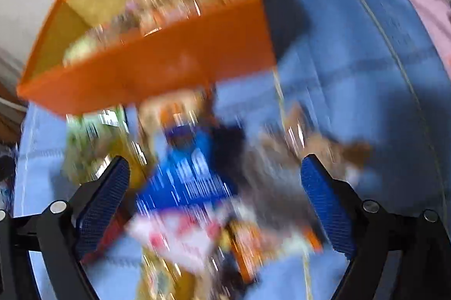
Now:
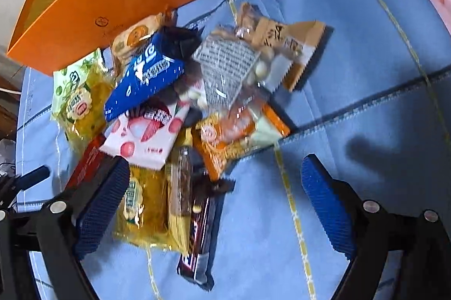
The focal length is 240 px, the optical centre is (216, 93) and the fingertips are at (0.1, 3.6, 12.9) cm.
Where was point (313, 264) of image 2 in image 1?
out of view
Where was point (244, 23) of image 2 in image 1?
[294, 132]
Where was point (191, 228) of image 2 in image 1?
out of view
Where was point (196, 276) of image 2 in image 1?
out of view
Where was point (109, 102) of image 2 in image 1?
[142, 194]
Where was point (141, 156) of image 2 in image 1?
[176, 253]
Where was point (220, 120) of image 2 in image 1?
[258, 229]
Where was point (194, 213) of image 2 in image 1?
out of view
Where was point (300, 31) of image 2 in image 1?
[348, 149]
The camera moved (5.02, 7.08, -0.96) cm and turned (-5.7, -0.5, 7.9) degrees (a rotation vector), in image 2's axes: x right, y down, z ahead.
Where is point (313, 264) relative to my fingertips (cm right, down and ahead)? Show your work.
Match in image 1: out of view, so can't triangulate
Estimated depth ≈ 14.3 cm
Right of the camera ≈ 7.8 cm
Down from the camera ≈ 13.8 cm
Offset = (right, down, depth) − fingertips = (7.8, 13.8, 14.3) − (0.1, 3.6, 12.9) = (7.7, 10.2, 1.4) cm
Between the fingers? no
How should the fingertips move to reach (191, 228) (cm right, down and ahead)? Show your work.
Match in image 1: out of view, so can't triangulate
Estimated depth ≈ 17.8 cm
Right of the camera ≈ -2.1 cm
Down from the camera ≈ 11.5 cm
Offset = (right, down, depth) − fingertips = (-2.1, 11.5, 17.8) − (0.1, 3.6, 12.9) = (-2.2, 7.9, 4.9) cm
Between the fingers? no
